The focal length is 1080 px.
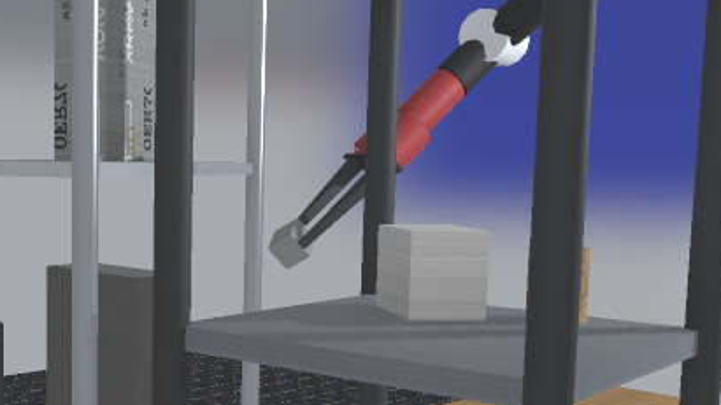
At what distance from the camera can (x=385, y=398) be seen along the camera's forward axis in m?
0.771

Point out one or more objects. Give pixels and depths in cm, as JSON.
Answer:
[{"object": "box", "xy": [118, 30], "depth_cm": 74.5}, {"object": "block", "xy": [432, 270], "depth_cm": 65.0}]

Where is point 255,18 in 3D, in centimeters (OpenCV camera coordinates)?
(-8.6, -14.9, 89.1)

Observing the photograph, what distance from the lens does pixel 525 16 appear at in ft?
3.888

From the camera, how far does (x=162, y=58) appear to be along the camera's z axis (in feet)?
1.907

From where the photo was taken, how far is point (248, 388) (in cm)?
90.2

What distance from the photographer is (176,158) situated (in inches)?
22.92

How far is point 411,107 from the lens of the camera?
1201 millimetres

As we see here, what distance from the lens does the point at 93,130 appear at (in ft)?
1.946

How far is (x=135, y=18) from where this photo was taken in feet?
2.519
